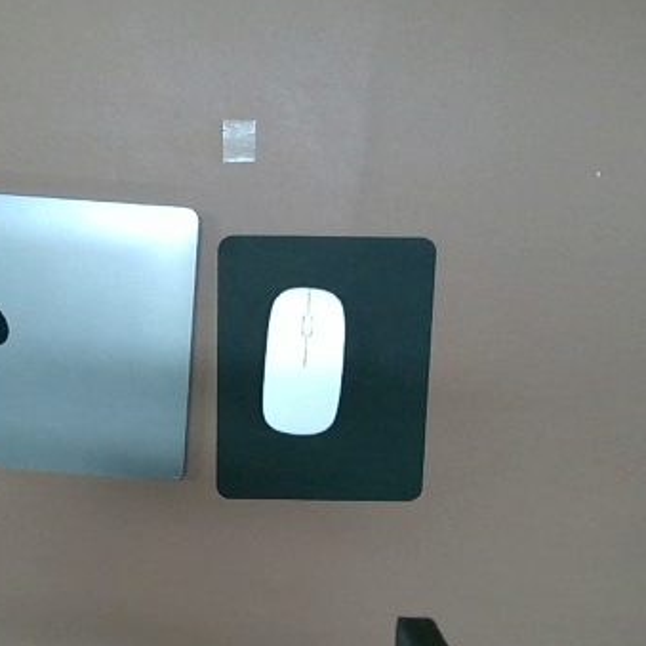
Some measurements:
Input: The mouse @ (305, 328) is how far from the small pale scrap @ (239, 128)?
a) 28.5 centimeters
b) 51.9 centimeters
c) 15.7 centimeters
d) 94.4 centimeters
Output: c
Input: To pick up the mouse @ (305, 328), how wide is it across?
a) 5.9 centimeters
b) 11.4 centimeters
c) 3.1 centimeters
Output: a
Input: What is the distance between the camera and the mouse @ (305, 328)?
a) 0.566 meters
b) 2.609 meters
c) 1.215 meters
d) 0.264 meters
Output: a
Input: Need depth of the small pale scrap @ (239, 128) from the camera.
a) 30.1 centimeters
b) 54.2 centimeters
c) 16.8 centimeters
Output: b
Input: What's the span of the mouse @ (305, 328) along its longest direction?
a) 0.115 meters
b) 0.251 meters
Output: a
